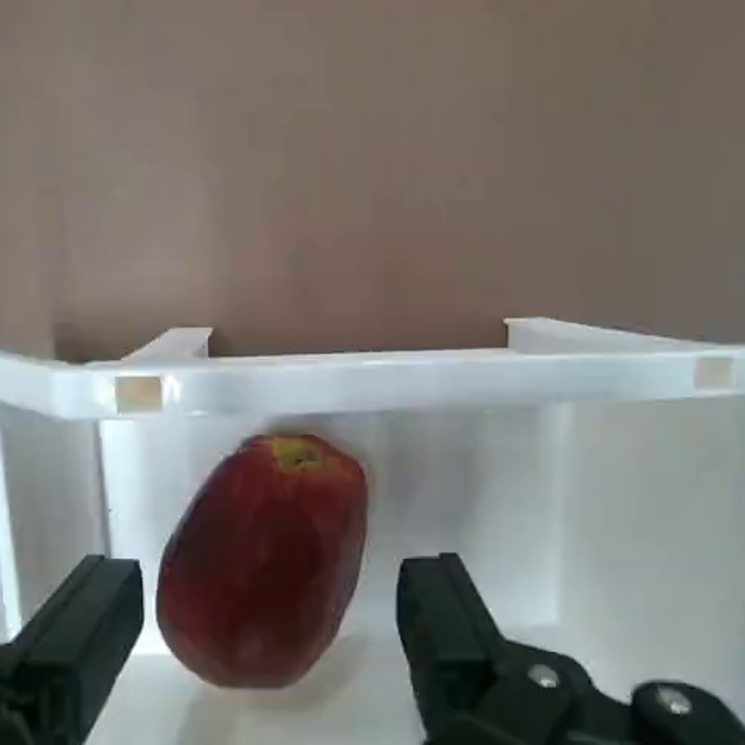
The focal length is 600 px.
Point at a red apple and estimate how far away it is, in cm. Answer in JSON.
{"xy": [263, 559], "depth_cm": 18.5}
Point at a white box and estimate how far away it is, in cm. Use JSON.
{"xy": [618, 511], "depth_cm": 22.6}
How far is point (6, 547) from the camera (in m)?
0.183
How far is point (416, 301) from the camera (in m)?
0.243
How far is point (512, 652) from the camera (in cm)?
9.8
